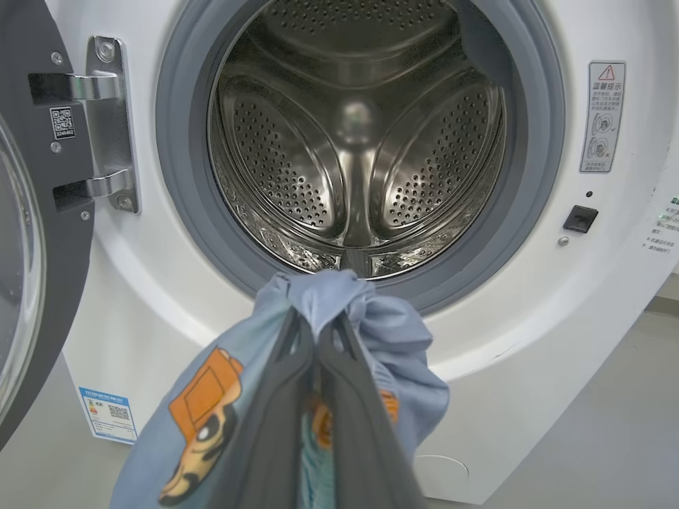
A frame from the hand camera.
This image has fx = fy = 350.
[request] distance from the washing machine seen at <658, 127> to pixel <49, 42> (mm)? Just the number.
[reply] 426
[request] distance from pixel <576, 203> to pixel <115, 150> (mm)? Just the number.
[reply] 385
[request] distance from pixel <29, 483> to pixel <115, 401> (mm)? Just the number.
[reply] 168
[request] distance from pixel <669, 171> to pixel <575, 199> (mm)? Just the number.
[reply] 64
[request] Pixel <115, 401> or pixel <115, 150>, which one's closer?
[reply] pixel <115, 150>
